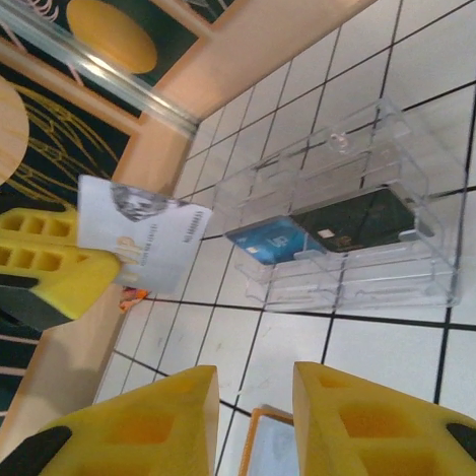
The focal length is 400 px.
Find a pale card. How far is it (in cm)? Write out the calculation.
Location: (139, 238)
Opposite edges: (78, 223), (195, 254)
Size in pixels = sqrt((195 - 78)^2 + (254 - 223)^2) = 121 px
True size: about 5.4 cm
Depth = focal length * true size / size in pixels = 400 * 5.4 / 121 = 17.9 cm
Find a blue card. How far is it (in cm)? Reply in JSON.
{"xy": [266, 241], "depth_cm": 35.9}
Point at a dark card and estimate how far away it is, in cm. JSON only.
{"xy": [357, 220], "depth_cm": 28.0}
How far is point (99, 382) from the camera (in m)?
0.745
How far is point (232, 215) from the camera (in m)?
0.557
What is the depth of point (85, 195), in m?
0.163
